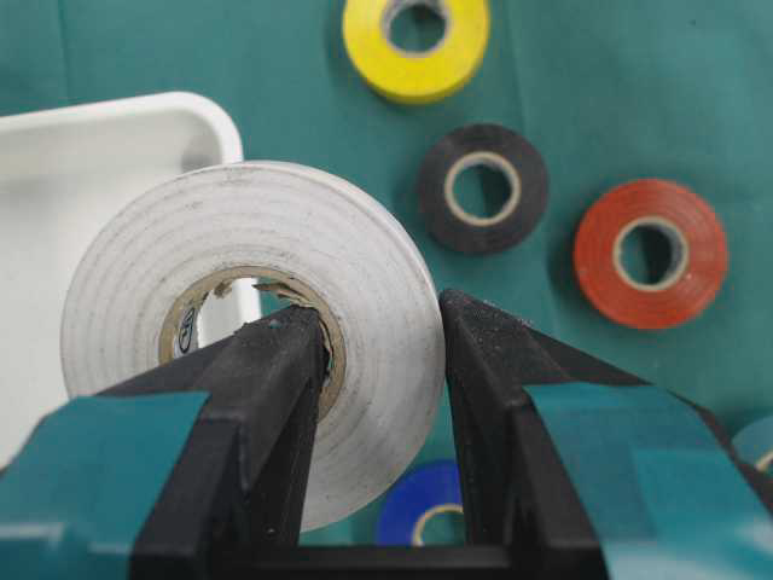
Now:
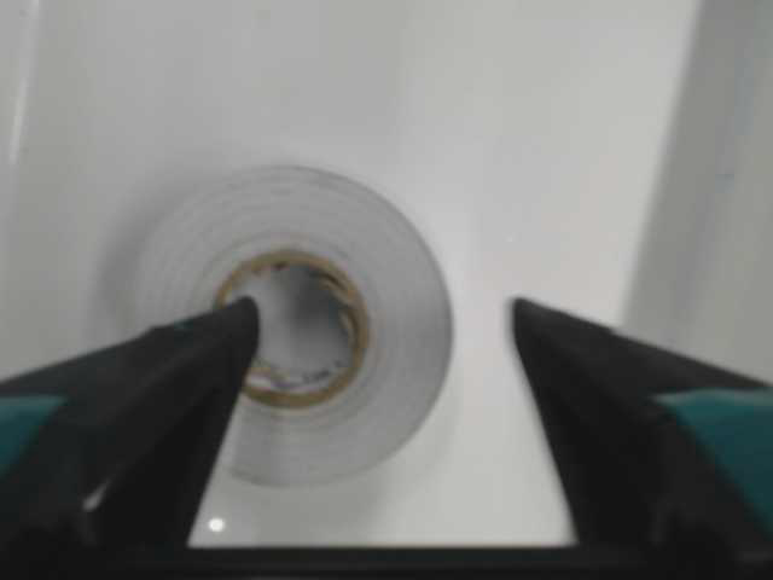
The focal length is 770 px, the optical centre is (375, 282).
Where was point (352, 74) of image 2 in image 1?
[57, 291]
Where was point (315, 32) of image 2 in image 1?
[37, 279]
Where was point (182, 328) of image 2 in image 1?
on the gripper
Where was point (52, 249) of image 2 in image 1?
out of view
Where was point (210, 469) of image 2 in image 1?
on the gripper
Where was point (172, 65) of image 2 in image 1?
out of view
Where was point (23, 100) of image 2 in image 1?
out of view
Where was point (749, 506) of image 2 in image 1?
on the gripper
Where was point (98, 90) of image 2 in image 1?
out of view
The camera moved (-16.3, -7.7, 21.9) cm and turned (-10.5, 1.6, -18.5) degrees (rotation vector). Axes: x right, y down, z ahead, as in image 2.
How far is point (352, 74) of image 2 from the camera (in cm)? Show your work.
In image 1: (57, 291)
Lens distortion: small
Corrected for the turn = (57, 291) rotated by (10.5, -1.6, 18.5) degrees = (60, 40)
Parallax in x = 60 − 352 = -292 px
Pixels from centre = 60 − 375 = -315 px
Depth = (focal length × move right − pixels from centre × move ahead) / parallax = (770 × (-16.3) − (-315) × 21.9) / (-292) = (-12551 − (-6898.5)) / (-292) = -5652.5 / (-292) = 19.4 cm
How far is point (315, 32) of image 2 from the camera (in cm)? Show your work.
In image 1: (37, 279)
Lens distortion: small
Corrected for the turn = (37, 279) rotated by (10.5, -1.6, 18.5) degrees = (43, 21)
Parallax in x = 43 − 315 = -272 px
Pixels from centre = 43 − 375 = -332 px
Depth = (focal length × move right − pixels from centre × move ahead) / parallax = (770 × (-16.3) − (-332) × 21.9) / (-272) = (-12551 − (-7270.8)) / (-272) = -5280.2 / (-272) = 19.4 cm
